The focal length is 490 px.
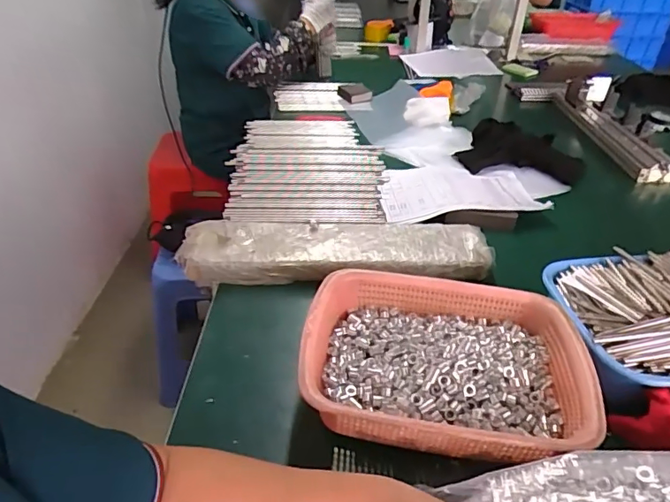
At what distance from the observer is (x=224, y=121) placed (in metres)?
1.366

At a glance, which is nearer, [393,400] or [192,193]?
[393,400]

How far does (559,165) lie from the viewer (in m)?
1.014

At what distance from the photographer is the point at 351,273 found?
1.997 feet

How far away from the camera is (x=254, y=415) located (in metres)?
0.530

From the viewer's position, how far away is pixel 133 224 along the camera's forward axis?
6.208 feet

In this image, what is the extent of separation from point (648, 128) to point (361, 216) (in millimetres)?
699

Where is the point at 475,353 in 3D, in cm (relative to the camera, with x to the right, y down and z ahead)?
(15.1, 11.0, 53.0)

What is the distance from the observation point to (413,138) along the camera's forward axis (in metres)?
1.105

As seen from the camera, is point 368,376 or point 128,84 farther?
point 128,84

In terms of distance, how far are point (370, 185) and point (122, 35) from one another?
3.418 feet

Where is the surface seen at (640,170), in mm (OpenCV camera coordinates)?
(605, -160, 978)

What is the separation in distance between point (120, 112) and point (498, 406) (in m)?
1.585

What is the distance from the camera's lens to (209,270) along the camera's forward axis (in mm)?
675

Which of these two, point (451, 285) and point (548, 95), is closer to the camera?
point (451, 285)

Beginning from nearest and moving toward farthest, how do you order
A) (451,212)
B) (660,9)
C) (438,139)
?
(451,212)
(438,139)
(660,9)

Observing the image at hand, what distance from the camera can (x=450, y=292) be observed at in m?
0.604

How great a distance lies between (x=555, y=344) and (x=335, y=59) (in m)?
1.248

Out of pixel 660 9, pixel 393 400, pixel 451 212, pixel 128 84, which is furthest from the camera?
pixel 660 9

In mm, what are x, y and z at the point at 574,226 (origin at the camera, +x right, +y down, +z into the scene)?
(438, -44, 900)

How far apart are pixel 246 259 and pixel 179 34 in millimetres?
806

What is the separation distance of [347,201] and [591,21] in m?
1.576

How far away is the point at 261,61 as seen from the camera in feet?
3.925
